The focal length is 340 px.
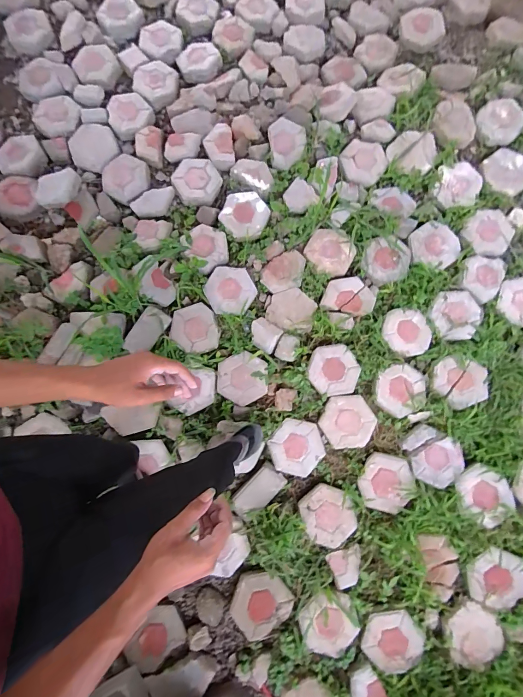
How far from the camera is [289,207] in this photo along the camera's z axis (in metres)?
1.48

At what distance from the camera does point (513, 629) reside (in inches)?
45.41

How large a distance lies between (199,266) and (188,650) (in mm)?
1393

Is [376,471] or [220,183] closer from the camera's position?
[376,471]

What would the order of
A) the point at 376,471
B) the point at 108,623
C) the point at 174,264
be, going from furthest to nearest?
the point at 174,264, the point at 376,471, the point at 108,623

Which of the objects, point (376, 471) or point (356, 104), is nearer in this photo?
point (376, 471)

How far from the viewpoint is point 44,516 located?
466 millimetres

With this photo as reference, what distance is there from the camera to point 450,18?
1798 mm

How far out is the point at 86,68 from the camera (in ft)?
5.42

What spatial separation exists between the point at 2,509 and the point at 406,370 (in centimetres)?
130.4

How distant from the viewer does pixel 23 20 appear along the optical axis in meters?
1.61

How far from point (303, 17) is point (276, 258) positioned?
1.39 meters

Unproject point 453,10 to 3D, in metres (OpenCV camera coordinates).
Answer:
(1.012, -1.785, 1.802)

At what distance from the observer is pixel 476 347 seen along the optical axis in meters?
1.36

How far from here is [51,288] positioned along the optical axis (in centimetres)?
140.5

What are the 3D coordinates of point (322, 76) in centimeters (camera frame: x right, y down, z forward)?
(29.3, -130.5, 163.8)

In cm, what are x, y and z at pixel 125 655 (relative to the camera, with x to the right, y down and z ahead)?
(-45.2, 102.2, 113.4)

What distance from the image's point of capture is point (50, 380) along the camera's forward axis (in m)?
0.40

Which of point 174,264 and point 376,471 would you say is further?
point 174,264

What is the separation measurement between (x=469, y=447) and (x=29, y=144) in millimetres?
2247

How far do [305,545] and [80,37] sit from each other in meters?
2.50

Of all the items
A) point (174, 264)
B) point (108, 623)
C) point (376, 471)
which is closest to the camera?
point (108, 623)

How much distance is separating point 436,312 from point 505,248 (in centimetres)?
41.1
